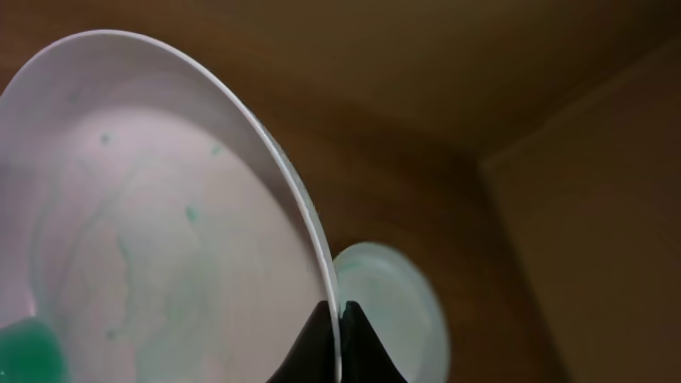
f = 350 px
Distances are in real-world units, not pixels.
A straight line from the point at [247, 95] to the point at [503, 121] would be 520 millimeters long.
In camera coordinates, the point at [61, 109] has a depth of 151 millimeters.
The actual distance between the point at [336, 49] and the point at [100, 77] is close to 431 millimeters.
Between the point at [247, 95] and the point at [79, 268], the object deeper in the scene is the point at [247, 95].
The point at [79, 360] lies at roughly 153 millimeters from the camera.
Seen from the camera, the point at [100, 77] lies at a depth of 141 millimeters.
